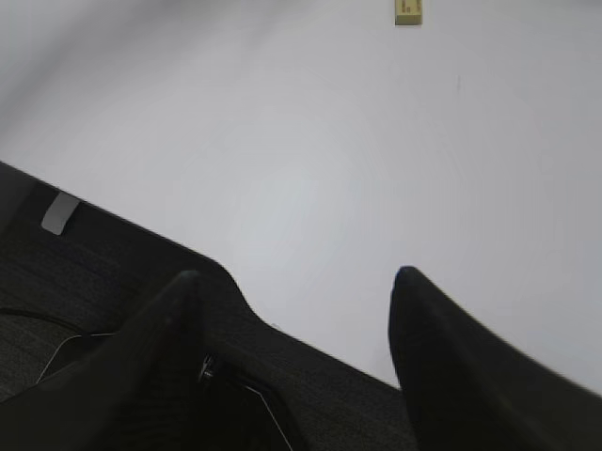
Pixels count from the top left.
**Question:** distance from camera to the spot at x=198, y=101 (centimetres)? No need to be exact. Answer in a sentence.
**Answer:** The camera sees the spot at x=198, y=101 at a depth of 39 cm.

**Question:** distance from camera to the spot at x=323, y=263 (centimetres)? No need to be exact. Answer in a sentence.
**Answer:** The camera sees the spot at x=323, y=263 at a depth of 33 cm.

**Question:** distance from camera to the spot at x=55, y=65 (centimetres)? No need to be exact. Answer in a sentence.
**Answer:** The camera sees the spot at x=55, y=65 at a depth of 41 cm.

